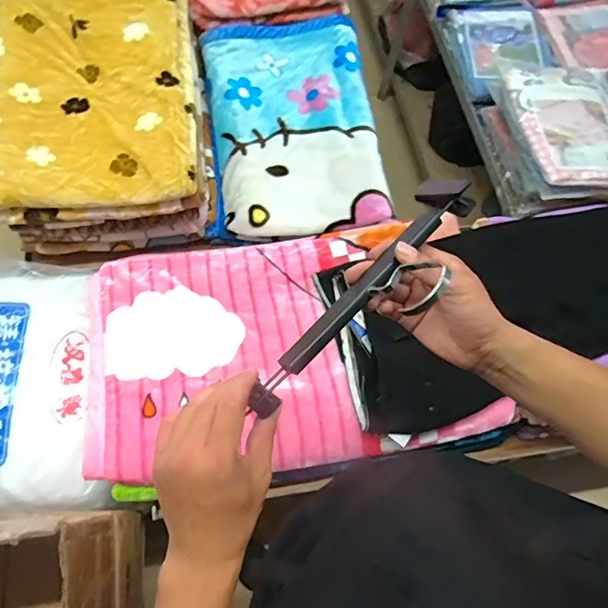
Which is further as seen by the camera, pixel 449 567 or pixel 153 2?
pixel 153 2

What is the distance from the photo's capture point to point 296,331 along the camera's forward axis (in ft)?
3.353

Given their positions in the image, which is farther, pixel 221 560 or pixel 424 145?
pixel 424 145

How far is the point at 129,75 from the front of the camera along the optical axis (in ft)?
3.723

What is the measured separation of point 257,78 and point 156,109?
0.457 m

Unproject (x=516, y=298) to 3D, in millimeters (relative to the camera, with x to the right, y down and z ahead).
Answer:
(487, -11, 1135)

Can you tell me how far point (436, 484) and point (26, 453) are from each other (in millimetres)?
916

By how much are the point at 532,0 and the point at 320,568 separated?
1998mm

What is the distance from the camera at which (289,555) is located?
0.510 meters

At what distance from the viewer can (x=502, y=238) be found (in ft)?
3.805

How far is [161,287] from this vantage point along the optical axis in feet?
3.391

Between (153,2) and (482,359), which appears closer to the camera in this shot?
(482,359)

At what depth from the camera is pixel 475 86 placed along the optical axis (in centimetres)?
150.6

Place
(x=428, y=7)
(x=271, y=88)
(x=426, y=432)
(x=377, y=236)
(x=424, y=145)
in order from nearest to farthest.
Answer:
(x=426, y=432) < (x=377, y=236) < (x=271, y=88) < (x=428, y=7) < (x=424, y=145)

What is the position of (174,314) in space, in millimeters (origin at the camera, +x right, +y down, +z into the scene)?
(-289, 23, 1023)

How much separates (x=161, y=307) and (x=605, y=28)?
1.752 meters

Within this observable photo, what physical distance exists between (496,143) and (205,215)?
89.5 centimetres

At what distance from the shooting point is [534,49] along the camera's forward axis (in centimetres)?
159.3

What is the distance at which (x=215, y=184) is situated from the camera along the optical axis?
127.8 centimetres

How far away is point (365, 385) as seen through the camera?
3.211 feet

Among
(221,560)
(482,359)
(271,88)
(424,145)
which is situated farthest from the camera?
(424,145)

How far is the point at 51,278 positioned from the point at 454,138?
1.471m

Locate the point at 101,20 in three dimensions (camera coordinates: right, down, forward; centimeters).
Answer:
(-51.7, -71.9, 119.8)
